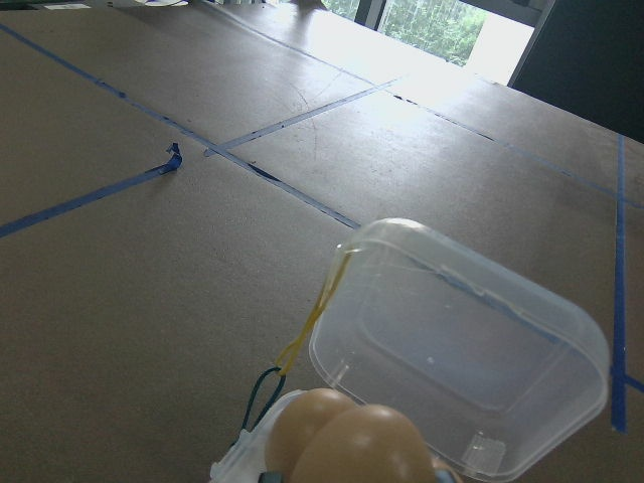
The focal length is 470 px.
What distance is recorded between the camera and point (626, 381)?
0.350 m

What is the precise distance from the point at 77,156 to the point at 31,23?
1.130ft

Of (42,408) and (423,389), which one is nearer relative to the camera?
(42,408)

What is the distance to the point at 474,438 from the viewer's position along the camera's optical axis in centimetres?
26.3

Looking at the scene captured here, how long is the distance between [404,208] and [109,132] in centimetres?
29.2

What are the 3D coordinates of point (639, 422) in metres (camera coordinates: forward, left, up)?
(0.319, -0.217, -0.122)

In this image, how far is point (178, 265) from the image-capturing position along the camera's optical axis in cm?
32.1

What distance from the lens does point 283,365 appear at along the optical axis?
27.5cm

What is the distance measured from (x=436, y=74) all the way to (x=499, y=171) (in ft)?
1.320

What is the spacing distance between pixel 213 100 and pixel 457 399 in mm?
441

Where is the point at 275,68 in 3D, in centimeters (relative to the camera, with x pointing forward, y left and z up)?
(71.1, 7.2, 26.6)

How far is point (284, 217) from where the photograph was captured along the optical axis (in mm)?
401

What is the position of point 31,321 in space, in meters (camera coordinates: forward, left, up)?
(0.256, 0.159, -0.042)

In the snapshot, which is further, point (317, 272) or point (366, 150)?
point (366, 150)

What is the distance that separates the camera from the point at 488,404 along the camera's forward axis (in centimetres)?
26.3

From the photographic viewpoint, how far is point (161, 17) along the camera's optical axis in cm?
76.8

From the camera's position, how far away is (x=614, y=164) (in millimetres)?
781

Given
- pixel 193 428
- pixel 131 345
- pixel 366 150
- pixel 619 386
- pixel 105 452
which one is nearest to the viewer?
pixel 105 452

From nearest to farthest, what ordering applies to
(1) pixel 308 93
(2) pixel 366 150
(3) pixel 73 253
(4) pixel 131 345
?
(4) pixel 131 345 < (3) pixel 73 253 < (2) pixel 366 150 < (1) pixel 308 93

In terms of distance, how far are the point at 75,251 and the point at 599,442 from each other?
0.359 m

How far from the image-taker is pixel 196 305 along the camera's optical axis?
29.7 centimetres

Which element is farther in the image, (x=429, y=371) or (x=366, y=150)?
(x=366, y=150)

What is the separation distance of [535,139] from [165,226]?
2.145ft
